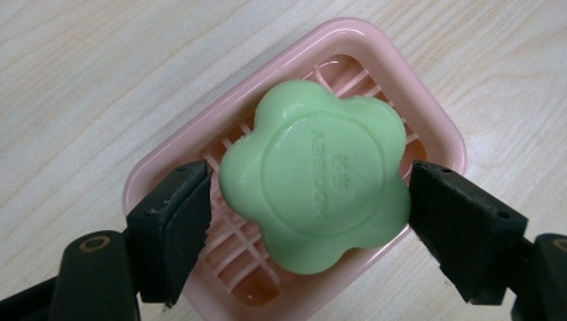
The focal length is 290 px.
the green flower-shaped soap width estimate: 5.3 cm
